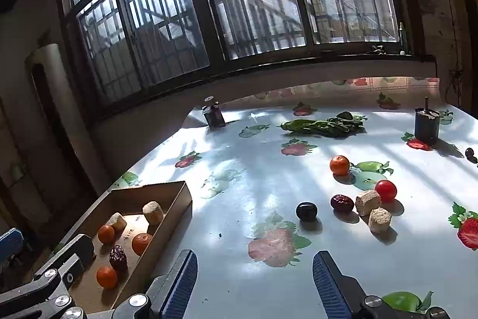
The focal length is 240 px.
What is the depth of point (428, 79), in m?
0.52
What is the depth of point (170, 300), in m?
0.08
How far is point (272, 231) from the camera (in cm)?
30.0
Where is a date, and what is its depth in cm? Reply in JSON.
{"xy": [342, 202], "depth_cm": 28.7}
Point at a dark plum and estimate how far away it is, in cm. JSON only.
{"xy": [306, 211], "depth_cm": 29.1}
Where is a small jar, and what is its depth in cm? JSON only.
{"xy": [213, 116], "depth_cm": 74.9}
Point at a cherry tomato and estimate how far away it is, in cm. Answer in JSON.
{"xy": [385, 189], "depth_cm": 27.8}
